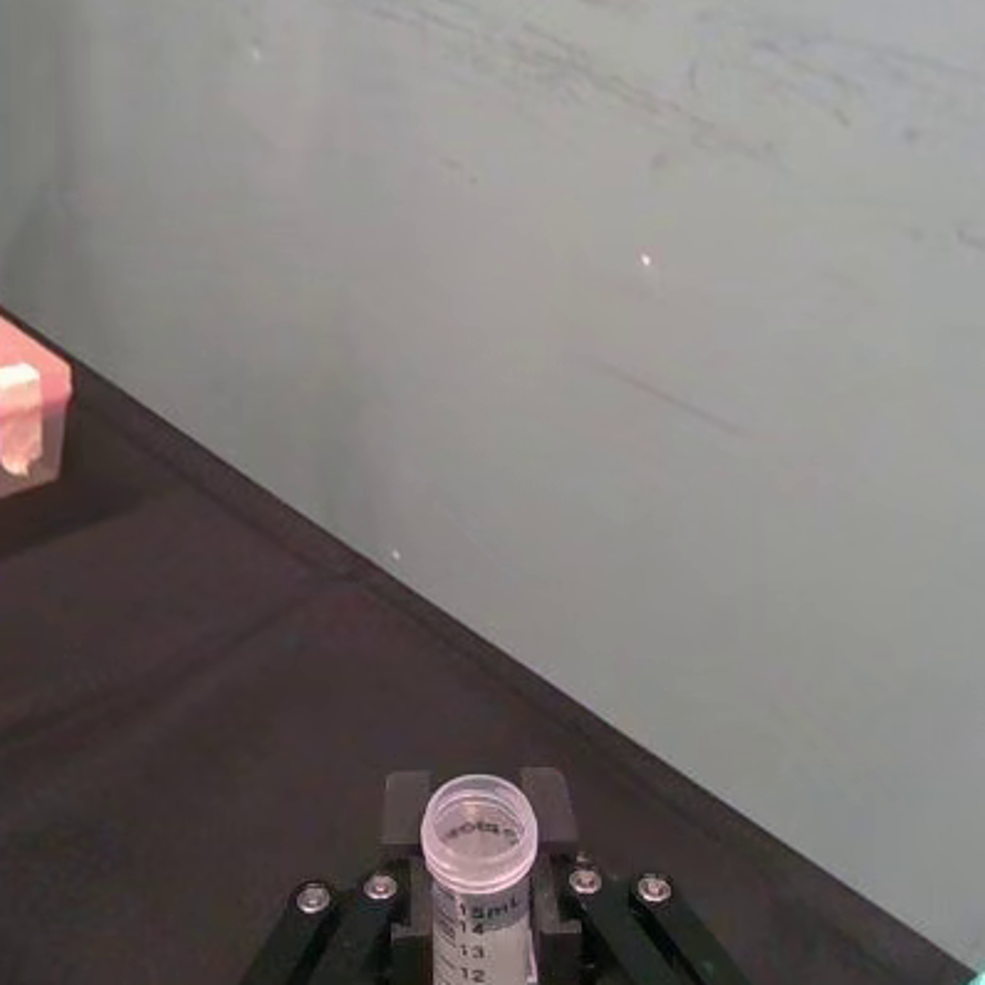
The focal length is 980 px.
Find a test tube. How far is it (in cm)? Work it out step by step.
Pixel: (476, 835)
Endpoints: (434, 887), (528, 887)
Size in the image = 528 - 434 = 94 px
Physical size ≈ 1.3 cm
Distance = focal length × physical size / size in the image = 980 × 1.3 / 94 = 13.6 cm
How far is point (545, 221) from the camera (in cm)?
72.1
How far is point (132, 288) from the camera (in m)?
1.018
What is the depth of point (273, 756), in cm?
33.2
